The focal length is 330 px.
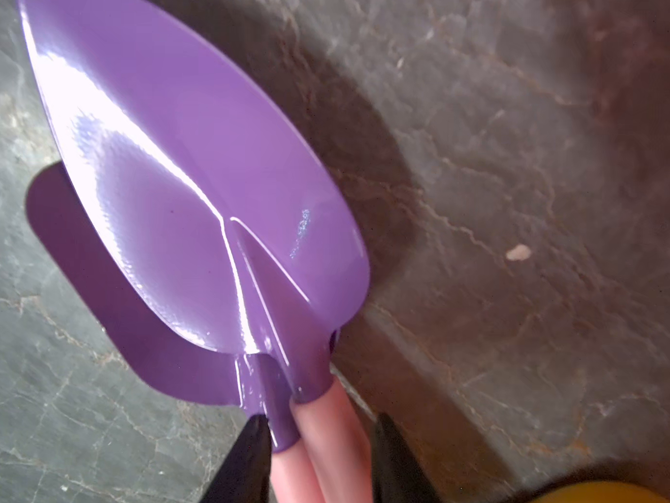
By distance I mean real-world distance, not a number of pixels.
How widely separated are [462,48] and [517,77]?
0.02 meters

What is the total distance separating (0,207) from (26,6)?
56mm

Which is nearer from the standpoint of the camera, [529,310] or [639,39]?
[639,39]

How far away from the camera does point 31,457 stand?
12.8cm

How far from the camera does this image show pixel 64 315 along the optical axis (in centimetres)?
10.5

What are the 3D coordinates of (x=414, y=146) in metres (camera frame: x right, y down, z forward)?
(0.022, -0.028, 0.094)

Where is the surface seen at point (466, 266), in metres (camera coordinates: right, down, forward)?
(0.042, 0.004, 0.109)

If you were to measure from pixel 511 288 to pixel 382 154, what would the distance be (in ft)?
0.20

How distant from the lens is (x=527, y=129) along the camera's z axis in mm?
95

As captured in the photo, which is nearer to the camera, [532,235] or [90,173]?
[90,173]

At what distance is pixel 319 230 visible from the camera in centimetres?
8.8

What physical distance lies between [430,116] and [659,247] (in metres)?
0.09

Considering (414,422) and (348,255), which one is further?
(414,422)

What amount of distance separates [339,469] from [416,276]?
6.0 centimetres

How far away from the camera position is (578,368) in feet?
0.42

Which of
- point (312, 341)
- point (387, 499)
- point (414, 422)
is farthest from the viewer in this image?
point (414, 422)

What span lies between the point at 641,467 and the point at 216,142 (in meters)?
0.21

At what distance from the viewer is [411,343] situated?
0.12m

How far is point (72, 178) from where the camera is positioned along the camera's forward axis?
0.08 m

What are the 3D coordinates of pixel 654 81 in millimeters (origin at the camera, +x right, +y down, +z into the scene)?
(85, -42, 93)

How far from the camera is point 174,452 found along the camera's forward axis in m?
0.13

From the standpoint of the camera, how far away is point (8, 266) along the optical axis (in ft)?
0.32

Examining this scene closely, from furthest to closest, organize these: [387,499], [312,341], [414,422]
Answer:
[414,422]
[312,341]
[387,499]
